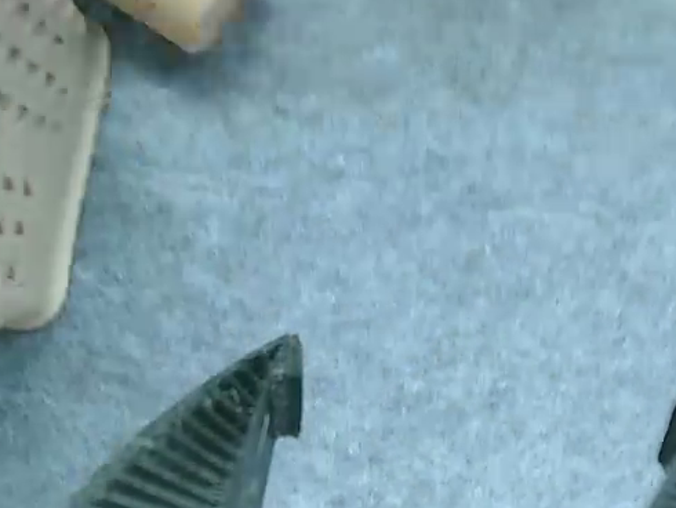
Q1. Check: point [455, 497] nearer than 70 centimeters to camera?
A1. yes

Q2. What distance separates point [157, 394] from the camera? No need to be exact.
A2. Estimated at 28 centimeters.

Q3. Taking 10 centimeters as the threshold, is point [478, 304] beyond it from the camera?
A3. yes

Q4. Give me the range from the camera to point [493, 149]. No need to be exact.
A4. Point [493, 149] sits about 30 centimeters away.

